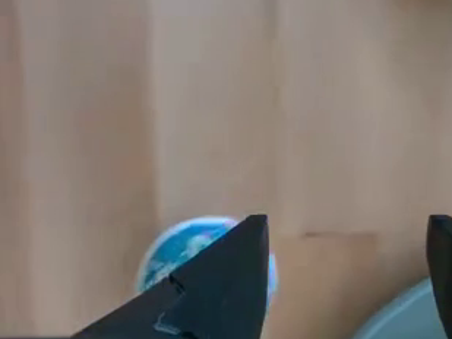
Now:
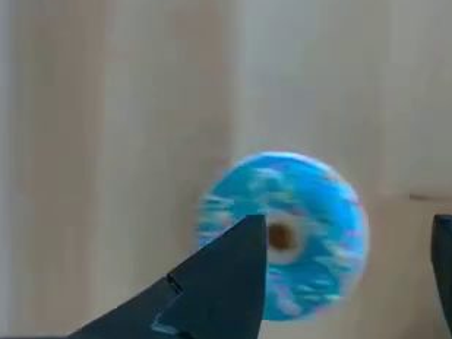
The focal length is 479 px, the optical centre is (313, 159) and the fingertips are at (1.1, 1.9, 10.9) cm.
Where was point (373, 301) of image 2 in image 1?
[281, 319]
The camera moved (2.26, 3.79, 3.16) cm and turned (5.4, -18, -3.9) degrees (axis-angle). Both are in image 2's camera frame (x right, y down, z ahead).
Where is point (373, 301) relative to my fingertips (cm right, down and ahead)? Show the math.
Same point in image 1: (281, 319)
Lens distortion: small
With the camera's turn undone = (281, 319) rotated by (-5.4, 18, 3.9) degrees = (422, 379)
Disparity in y = 379 - 301 = 78 px
Pixels from centre = 379 - 159 = 220 px
Depth = (focal length * move down - pixels from centre * move ahead) / disparity = (479 * 3.79 - 220 * 3.16) / 78 = (1815.41 - 695.2) / 78 = 1120.21 / 78 = 14.4 cm
Right of the camera = (x - centre x) * depth / focal length = (373 - 313) * 14.4 / 479 = 1.8 cm
Down from the camera = (y - centre y) * depth / focal length = (301 - 159) * 14.4 / 479 = 4.3 cm
From the fingertips = (right, down, depth) - fingertips = (1.8, 4.3, 14.4) - (1.1, 1.9, 10.9) = (0.7, 2.4, 3.5) cm
Would closing now pinch that exact spot? no
